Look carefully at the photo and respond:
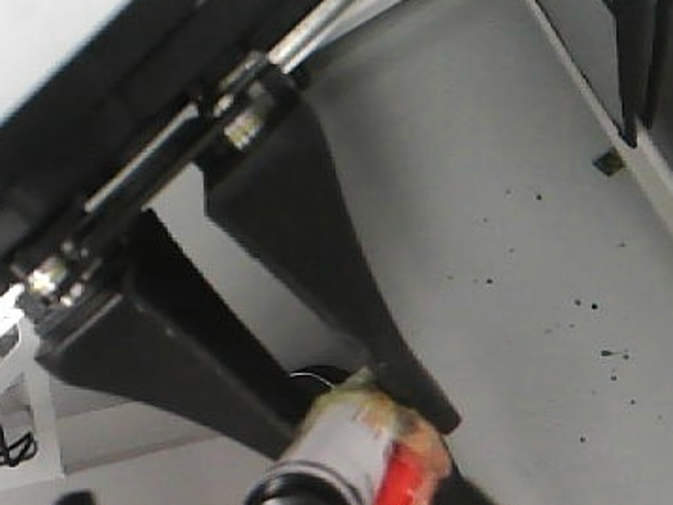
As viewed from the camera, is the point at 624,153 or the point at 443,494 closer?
the point at 443,494

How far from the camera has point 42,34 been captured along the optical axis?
0.076m

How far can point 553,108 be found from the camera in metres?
1.185

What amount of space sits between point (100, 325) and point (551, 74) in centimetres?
111.7

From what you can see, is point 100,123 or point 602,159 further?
point 602,159

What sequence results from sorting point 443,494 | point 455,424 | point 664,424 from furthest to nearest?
point 664,424 → point 455,424 → point 443,494

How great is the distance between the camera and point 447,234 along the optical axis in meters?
1.180

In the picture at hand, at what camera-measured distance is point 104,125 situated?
149 mm

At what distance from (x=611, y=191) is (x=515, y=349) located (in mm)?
220

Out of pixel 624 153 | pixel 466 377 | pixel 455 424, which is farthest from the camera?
pixel 466 377

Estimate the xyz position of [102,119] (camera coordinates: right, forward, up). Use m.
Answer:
(-0.038, 0.149, 0.022)

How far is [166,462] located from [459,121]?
0.656m

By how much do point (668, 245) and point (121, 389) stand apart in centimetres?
102.7

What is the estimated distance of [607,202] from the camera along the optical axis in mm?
1132

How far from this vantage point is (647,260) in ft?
3.604

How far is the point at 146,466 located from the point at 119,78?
24.56 inches

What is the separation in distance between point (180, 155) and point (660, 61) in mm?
485

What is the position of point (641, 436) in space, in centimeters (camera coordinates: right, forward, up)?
(33.6, 104.4, -20.4)

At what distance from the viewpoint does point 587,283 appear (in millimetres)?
1111

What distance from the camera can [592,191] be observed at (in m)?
1.141

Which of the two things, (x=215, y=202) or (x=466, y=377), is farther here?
(x=466, y=377)

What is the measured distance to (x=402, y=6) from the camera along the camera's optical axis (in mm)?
1285

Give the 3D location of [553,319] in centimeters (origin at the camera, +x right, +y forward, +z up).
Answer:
(25.5, 111.1, -8.0)
